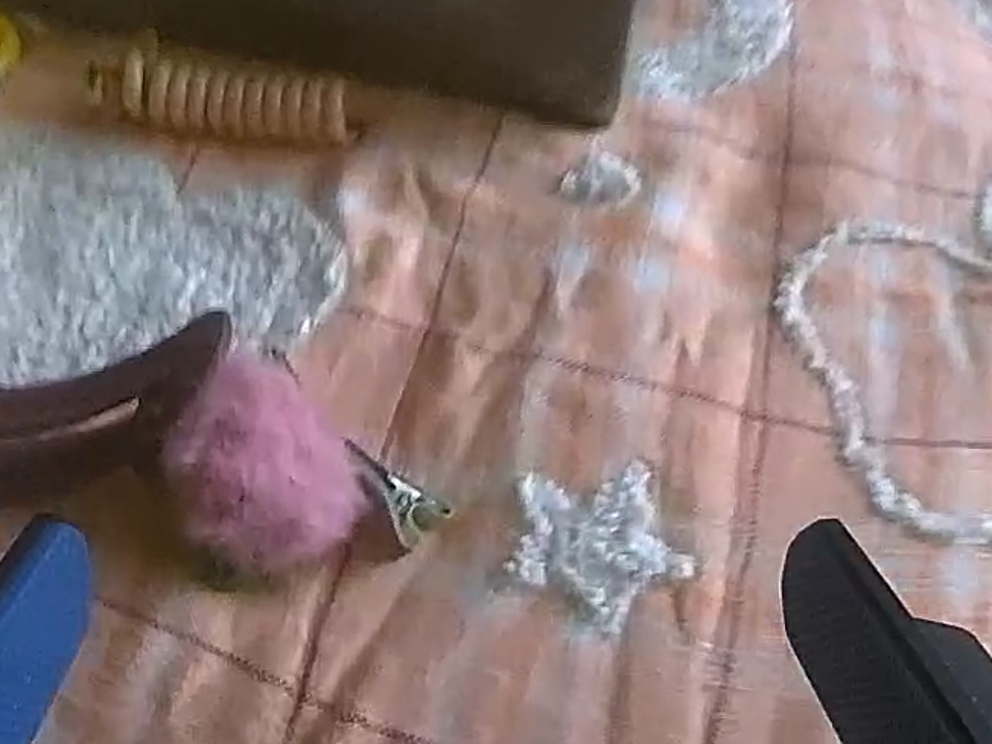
The span of the pink pom-pom clip at (x=263, y=484) from edge to edge is 38 mm.
The distance separating the maroon barrette at (x=5, y=416) and the pink pom-pom clip at (x=263, y=484) is roughly 67 mm.
The estimated depth of the tan spiral clip at (x=218, y=96) from the camera is 241 mm.
